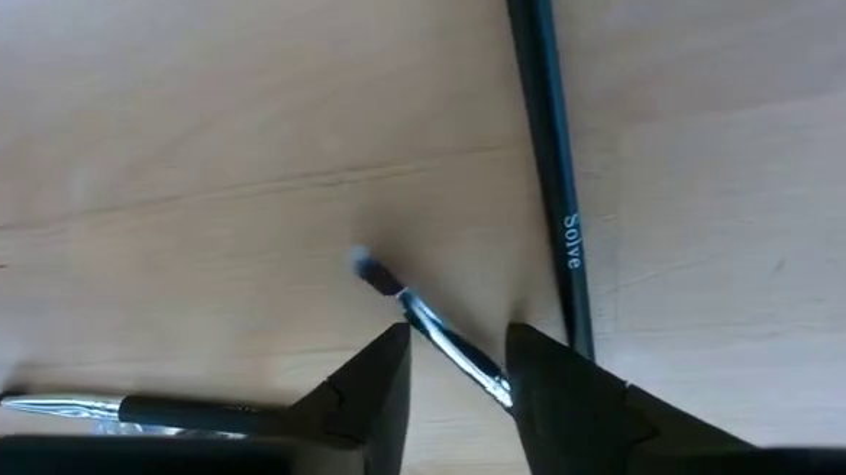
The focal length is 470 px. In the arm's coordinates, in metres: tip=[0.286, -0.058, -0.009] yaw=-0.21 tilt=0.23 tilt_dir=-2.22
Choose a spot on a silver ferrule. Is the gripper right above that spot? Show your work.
Silver ferrule: pixel (419, 316)
Spot straight below the gripper: (445, 338)
Offset right in the image ≈ -0.006 m
Offset up in the image ≈ 0.006 m
Image right, in the arm's axes = (cos(yaw), sin(yaw)) = (cos(-0.21), sin(-0.21)) = (0.978, -0.208)
Image up, in the arm's axes = (-sin(yaw), cos(yaw)) = (0.208, 0.978)
Move = offset right × image right + offset up × image up = -0.006 × (0.978, -0.208) + 0.006 × (0.208, 0.978) = (-0.005, 0.007) m
Goal = tip + move = (0.286, -0.058) + (-0.005, 0.007) = (0.281, -0.051) m
Distance to move = √((-0.005)² + 0.007²) = 0.009 m
Lined up (within 0.02 m)? 0.009 < 0.02, so yes
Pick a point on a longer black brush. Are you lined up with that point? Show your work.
Longer black brush: pixel (555, 168)
Spot straight below the gripper: (445, 338)
Offset right in the image ≈ 0.018 m
Offset up in the image ≈ 0.043 m
Image right, in the arm's axes = (cos(yaw), sin(yaw)) = (cos(-0.21), sin(-0.21)) = (0.978, -0.208)
Image up, in the arm's axes = (-sin(yaw), cos(yaw)) = (0.208, 0.978)
Move = offset right × image right + offset up × image up = 0.018 × (0.978, -0.208) + 0.043 × (0.208, 0.978) = (0.027, 0.038) m
Goal = tip + move = (0.286, -0.058) + (0.027, 0.038) = (0.313, -0.020) m
Distance to move = √(0.027² + 0.038²) = 0.047 m
Lined up (within 0.02 m)? 0.047 ≥ 0.02, so no
